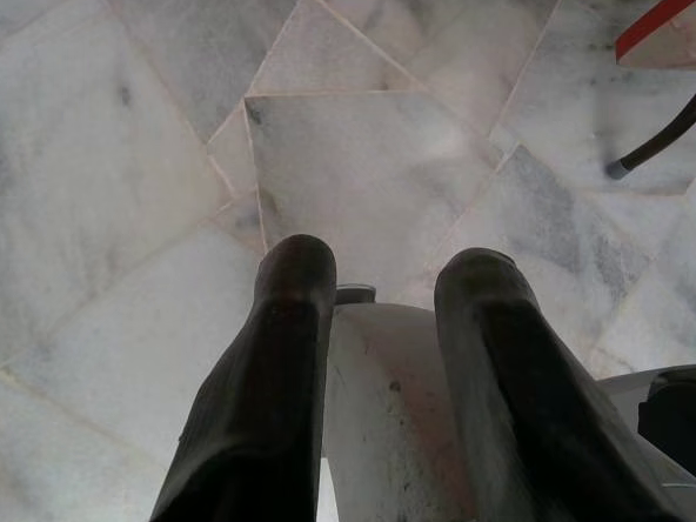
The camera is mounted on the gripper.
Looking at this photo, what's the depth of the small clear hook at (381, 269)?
No small clear hook in view, so I can't say.

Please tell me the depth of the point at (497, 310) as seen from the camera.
76 mm.

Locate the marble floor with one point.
(113, 146)

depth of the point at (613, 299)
702 mm.

